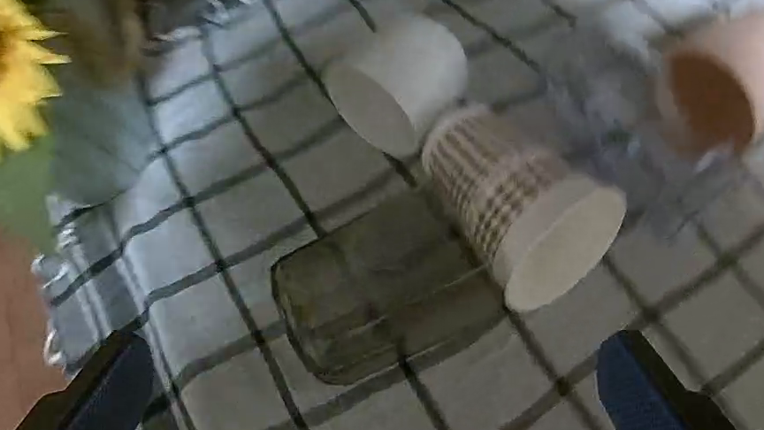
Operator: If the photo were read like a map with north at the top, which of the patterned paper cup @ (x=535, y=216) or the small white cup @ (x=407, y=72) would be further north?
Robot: the small white cup
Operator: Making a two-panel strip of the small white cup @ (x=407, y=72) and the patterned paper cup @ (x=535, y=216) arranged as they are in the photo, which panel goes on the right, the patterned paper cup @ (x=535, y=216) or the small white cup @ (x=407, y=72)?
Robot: the patterned paper cup
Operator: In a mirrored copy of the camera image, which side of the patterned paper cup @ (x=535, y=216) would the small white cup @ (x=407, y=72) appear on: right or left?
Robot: right
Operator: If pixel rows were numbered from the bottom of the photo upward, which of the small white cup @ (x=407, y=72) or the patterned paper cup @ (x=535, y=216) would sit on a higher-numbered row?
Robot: the small white cup
